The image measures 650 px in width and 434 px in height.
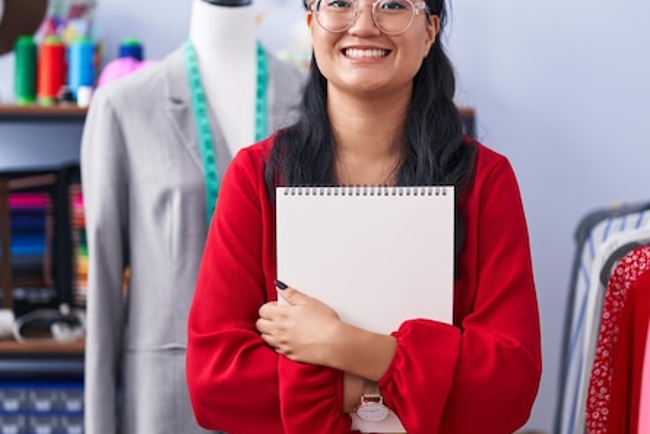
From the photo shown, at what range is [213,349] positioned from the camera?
1.16m

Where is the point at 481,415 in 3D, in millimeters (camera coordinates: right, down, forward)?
(171, 217, 1121)

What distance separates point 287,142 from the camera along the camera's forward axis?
4.08 ft

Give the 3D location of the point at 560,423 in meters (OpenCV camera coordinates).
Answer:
(0.50, 0.44, 2.17)

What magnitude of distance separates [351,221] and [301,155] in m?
0.12

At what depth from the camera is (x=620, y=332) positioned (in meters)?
1.44

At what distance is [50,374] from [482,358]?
1.48 metres

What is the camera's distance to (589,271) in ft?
6.65

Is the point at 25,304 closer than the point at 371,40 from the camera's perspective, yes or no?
No

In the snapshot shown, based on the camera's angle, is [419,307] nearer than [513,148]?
Yes

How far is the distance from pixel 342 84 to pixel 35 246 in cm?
118

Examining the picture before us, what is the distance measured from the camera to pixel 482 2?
8.09 feet

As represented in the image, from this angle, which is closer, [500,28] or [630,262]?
[630,262]

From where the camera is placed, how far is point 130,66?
2112 millimetres

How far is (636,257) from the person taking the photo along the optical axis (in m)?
1.50

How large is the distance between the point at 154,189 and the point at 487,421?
761mm

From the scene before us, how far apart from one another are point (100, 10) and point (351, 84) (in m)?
1.41

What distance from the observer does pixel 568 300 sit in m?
2.23

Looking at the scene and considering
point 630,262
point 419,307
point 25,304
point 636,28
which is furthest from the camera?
point 636,28

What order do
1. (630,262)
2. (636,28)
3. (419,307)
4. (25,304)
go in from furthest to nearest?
(636,28), (25,304), (630,262), (419,307)

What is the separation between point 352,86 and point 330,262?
203 millimetres

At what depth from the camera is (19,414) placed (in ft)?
7.20

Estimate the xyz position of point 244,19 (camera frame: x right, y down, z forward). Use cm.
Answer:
(-14, -34, 176)
